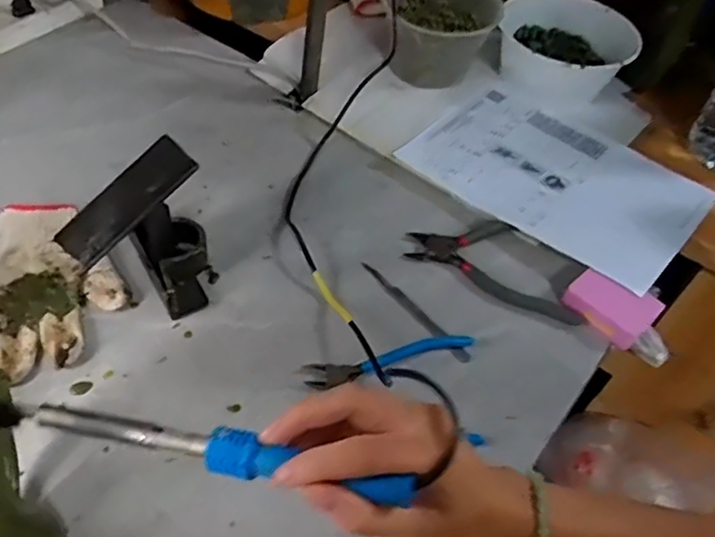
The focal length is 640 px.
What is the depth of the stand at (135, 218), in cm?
55.6
